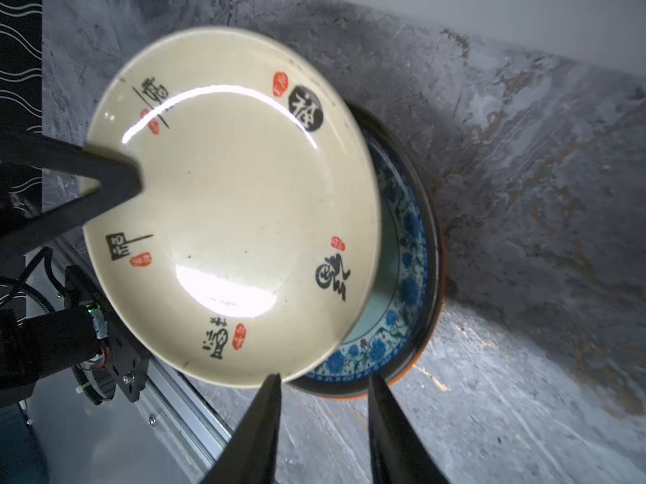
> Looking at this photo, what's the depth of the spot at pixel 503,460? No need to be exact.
Approximately 13 cm.
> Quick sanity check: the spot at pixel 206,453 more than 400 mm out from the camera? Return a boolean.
False
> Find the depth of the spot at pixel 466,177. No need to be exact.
Approximately 13 cm.
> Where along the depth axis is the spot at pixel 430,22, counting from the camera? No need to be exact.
Approximately 13 cm.
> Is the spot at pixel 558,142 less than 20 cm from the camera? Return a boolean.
True
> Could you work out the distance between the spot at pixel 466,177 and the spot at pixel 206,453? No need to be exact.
Approximately 32 cm.
